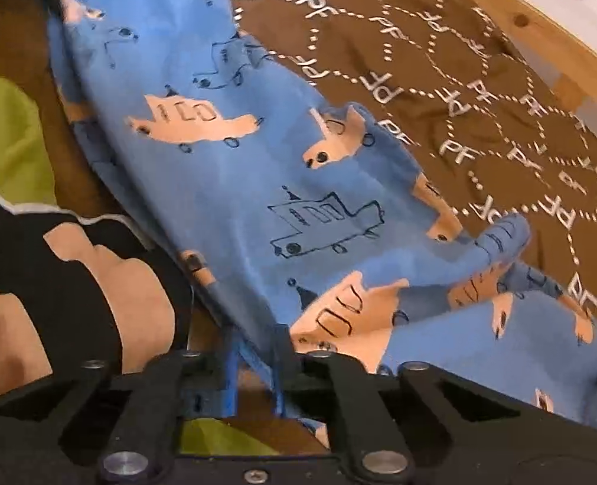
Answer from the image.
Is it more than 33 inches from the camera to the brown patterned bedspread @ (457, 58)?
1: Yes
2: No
2
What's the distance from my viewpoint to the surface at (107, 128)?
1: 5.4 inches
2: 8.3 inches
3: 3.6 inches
2
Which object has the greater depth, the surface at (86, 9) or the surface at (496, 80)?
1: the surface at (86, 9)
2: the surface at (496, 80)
2
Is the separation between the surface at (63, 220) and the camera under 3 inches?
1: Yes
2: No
2
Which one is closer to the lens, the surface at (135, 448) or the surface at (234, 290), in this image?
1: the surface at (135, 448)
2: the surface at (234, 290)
1
